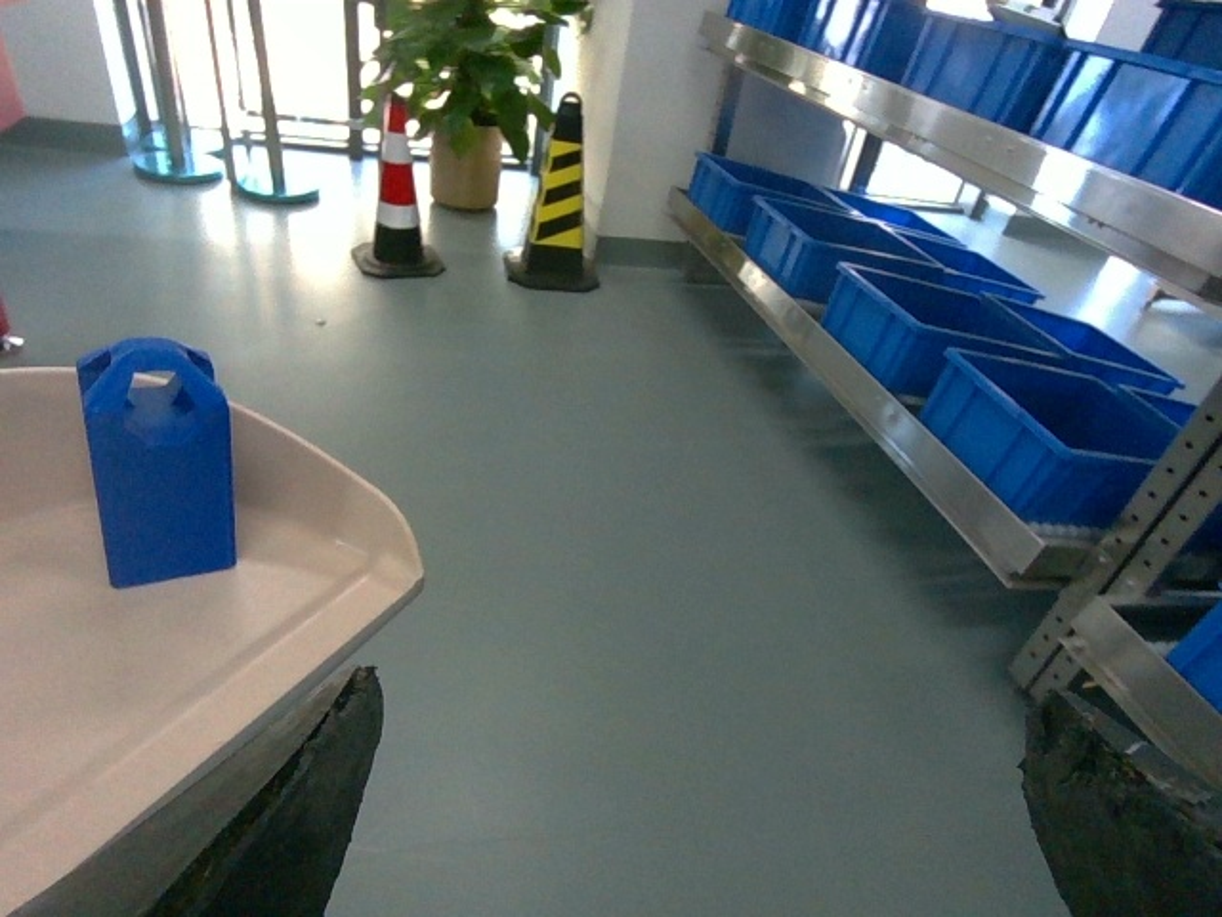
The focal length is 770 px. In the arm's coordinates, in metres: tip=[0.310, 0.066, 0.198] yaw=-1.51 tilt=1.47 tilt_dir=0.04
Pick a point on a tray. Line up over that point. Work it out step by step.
Tray: pixel (138, 688)
Where the gripper would land: below the picture
Error right in the picture ≈ -0.154 m
Error up in the picture ≈ 0.095 m
Picture right, in the arm's axes = (cos(yaw), sin(yaw)) = (cos(-1.51), sin(-1.51)) = (0.061, -0.998)
Picture up, in the arm's axes = (-sin(yaw), cos(yaw)) = (0.998, 0.061)
Move = error right × picture right + error up × picture up = -0.154 × (0.061, -0.998) + 0.095 × (0.998, 0.061) = (0.085, 0.159) m
New position = tip + move = (0.310, 0.066) + (0.085, 0.159) = (0.395, 0.225) m
Length of the move = √(0.085² + 0.159²) = 0.180 m
Lined up before moving (within 0.02 m)? 0.180 ≥ 0.02, so no
